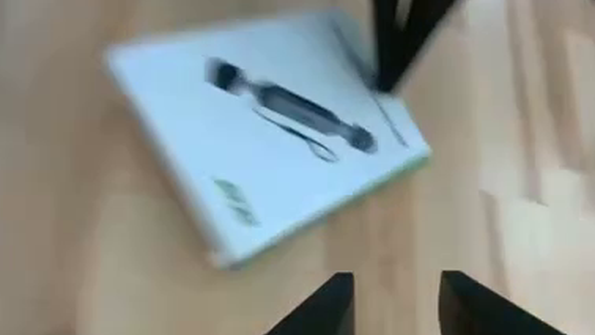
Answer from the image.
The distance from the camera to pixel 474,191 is 0.27m.
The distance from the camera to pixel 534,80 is 0.32m.
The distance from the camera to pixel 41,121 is 0.20m.
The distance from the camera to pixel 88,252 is 0.19m.
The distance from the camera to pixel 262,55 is 0.22m.
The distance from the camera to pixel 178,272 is 0.20m.
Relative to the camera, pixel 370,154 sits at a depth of 0.23m.
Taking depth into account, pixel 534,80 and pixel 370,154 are 0.16m apart.
